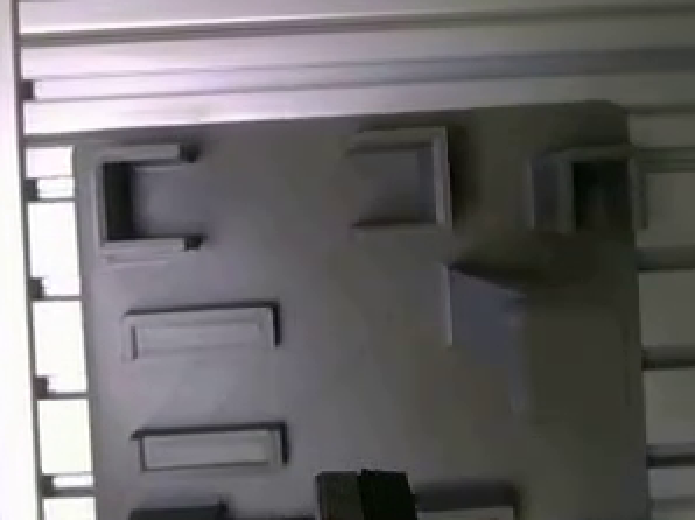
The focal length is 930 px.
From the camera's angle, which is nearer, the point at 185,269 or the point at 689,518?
the point at 185,269

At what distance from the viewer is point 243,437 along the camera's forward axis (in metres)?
0.354

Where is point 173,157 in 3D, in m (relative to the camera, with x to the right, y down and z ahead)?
(-0.062, -0.036, 0.323)

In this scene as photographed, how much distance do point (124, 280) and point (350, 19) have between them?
0.445 ft

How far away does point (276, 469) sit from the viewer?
1.180 feet

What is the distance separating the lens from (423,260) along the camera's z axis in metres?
0.361

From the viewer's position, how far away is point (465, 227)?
363 millimetres

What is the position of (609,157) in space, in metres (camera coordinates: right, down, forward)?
(0.091, -0.036, 0.327)

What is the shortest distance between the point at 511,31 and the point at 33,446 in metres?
0.252

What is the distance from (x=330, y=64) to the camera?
362mm

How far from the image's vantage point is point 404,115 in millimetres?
362

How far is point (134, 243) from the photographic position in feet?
1.046

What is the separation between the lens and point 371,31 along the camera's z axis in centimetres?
36.2

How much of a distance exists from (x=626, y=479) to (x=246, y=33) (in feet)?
0.758

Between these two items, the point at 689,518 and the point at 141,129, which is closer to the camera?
the point at 141,129

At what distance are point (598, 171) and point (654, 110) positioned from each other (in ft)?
0.166

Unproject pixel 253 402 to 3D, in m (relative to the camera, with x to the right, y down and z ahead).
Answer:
(-0.037, 0.055, 0.359)

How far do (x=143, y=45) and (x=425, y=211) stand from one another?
0.422ft

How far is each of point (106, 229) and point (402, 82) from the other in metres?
0.130

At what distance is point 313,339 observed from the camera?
0.360m
